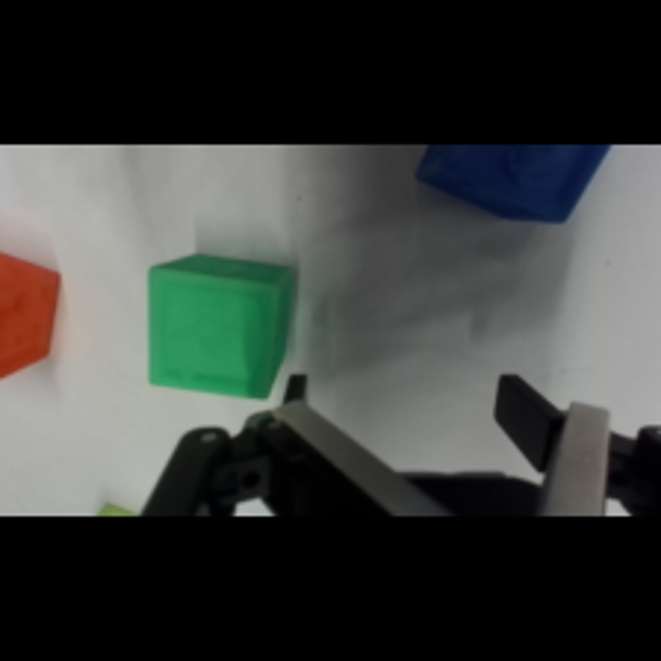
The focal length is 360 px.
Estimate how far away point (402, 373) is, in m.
0.207
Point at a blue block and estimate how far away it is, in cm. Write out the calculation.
Location: (514, 178)
Opposite edges: (429, 184), (585, 184)
Apparent size = 585 − 429 = 156 px
Real size ≈ 6.3 cm
Depth = focal length × real size ÷ apparent size = 360 × 6.3 ÷ 156 = 14.5 cm
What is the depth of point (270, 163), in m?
0.179
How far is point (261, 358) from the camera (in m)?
0.150
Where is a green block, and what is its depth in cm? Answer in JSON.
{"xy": [219, 326], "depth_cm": 14.6}
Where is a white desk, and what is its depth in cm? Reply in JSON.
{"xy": [385, 296], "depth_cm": 19.5}
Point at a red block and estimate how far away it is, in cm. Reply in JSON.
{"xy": [25, 311], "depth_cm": 18.1}
